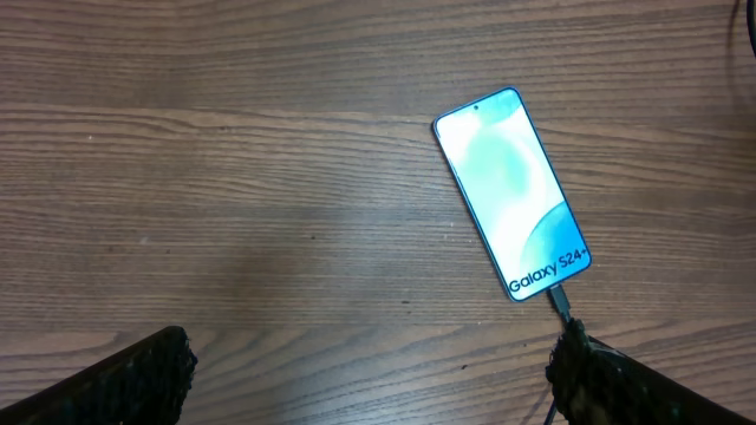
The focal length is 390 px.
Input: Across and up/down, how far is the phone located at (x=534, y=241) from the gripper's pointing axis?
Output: Aligning the claw with the phone located at (x=534, y=241) in the gripper's frame takes 12.2cm to the right and 8.0cm down.
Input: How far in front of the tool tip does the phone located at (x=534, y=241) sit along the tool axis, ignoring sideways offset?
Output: Ignoring sideways offset, the phone is ahead of the fingertips along the approach axis by 18.9cm.
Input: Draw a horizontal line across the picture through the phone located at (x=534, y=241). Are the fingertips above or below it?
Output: The fingertips appear below the phone located at (x=534, y=241) in the picture.
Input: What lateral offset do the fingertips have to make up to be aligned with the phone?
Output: With respect to the gripper tips, the lateral displacement of the phone is 12.2cm to the right.
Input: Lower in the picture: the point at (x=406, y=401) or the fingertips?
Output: The point at (x=406, y=401) is lower in the picture.
